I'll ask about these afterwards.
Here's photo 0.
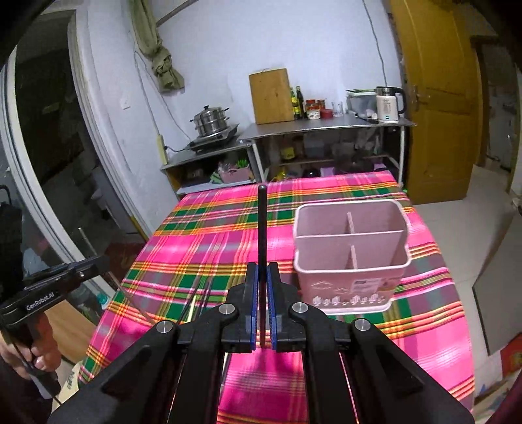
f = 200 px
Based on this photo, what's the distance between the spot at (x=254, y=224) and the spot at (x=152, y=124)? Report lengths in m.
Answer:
~1.34 m
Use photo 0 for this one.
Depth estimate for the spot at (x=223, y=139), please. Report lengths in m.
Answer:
The spot at (x=223, y=139) sits about 1.25 m away.
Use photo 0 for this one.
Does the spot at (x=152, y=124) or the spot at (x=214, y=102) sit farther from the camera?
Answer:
The spot at (x=214, y=102), by depth.
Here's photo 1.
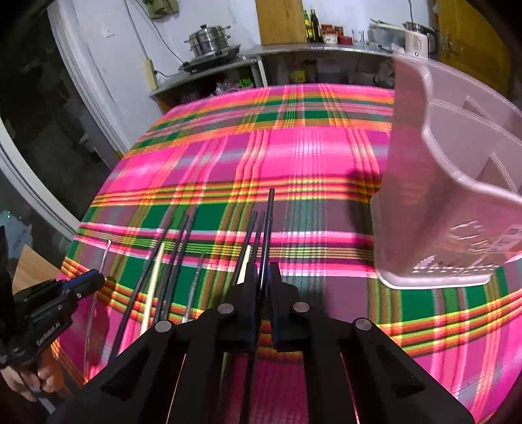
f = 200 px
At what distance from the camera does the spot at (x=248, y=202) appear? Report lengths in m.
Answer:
Approximately 0.21 m.
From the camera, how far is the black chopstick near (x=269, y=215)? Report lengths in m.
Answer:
Looks like 0.17 m.
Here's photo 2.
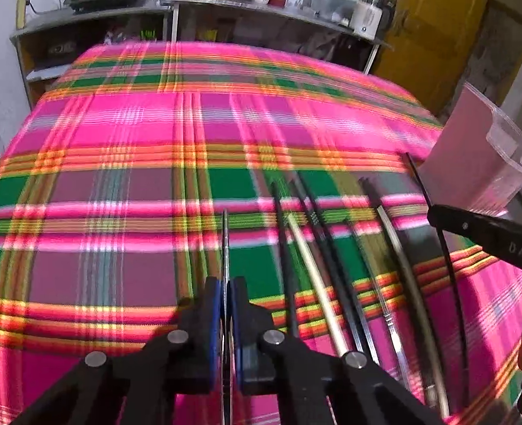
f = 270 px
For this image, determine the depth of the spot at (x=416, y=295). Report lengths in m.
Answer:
0.19 m or so.
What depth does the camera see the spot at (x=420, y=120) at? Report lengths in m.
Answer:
The camera is 0.46 m from the spot at (x=420, y=120).
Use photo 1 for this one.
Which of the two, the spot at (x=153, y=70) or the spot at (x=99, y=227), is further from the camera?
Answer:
The spot at (x=153, y=70), it's more distant.
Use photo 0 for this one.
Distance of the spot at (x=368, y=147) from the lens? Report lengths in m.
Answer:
Maybe 1.36 m.
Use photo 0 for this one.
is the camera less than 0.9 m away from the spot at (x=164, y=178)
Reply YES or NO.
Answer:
NO
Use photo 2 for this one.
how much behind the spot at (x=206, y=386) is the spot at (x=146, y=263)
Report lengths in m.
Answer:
0.09 m behind.
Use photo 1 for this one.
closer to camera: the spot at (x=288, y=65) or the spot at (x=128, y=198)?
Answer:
It's the spot at (x=128, y=198).
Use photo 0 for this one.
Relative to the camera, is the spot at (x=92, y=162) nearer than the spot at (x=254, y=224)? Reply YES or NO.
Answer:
NO
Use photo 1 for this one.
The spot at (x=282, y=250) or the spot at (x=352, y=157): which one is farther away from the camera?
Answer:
The spot at (x=352, y=157) is further away.
